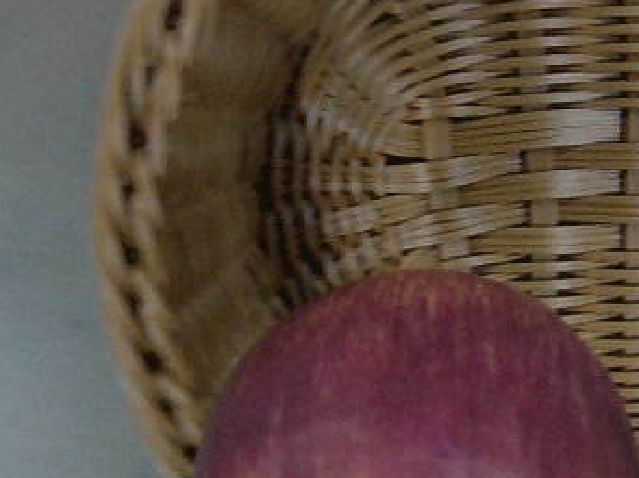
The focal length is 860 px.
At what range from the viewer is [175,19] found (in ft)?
0.638

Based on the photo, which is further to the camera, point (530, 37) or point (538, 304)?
point (530, 37)

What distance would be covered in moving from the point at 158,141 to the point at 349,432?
0.318 feet

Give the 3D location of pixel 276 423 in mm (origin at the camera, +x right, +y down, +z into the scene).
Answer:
(-6, 27, 130)

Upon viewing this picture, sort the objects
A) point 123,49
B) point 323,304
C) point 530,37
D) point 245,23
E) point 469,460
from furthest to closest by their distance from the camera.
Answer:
point 530,37 → point 245,23 → point 123,49 → point 323,304 → point 469,460

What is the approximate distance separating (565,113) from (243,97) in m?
0.100

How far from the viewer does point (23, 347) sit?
10.66 inches

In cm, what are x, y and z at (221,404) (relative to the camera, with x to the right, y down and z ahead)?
(-1.6, 2.7, 14.4)

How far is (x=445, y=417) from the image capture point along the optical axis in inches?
4.89

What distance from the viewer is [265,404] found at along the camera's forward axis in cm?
13.3

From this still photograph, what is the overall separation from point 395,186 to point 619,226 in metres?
0.072

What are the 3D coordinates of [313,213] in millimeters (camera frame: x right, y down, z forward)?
(-2, -8, 262)

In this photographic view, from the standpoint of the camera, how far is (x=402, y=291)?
14.3cm

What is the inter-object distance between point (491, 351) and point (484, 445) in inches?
0.61

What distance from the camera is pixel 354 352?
13.2 centimetres

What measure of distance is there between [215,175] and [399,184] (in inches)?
2.42

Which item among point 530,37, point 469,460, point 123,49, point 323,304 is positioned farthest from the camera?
point 530,37

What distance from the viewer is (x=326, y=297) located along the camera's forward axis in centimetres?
15.1

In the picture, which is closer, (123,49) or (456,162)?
(123,49)

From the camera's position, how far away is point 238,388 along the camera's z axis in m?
0.142

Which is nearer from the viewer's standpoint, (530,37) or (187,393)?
(187,393)

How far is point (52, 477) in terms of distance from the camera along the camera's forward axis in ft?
0.917

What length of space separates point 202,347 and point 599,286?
12.9 cm
